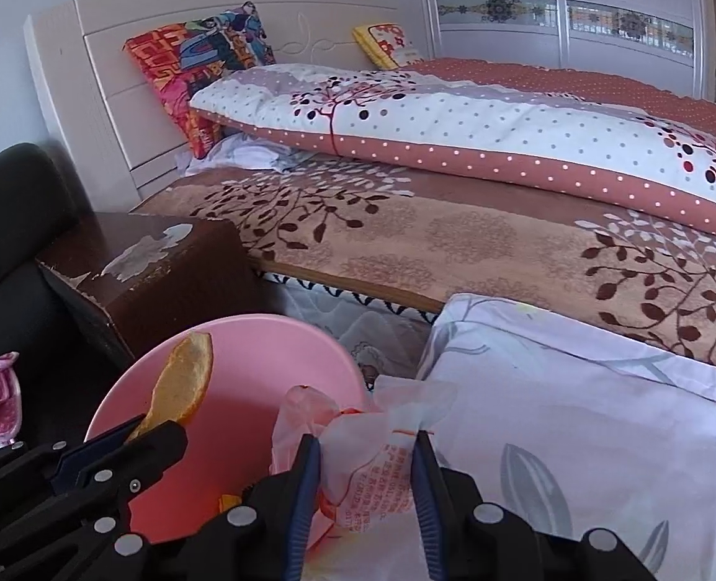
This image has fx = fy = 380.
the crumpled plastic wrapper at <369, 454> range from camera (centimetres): 11.6
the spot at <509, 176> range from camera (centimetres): 48.1
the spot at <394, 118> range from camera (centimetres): 53.6
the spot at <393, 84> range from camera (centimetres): 62.6
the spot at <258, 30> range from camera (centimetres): 85.7
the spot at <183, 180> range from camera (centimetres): 80.3
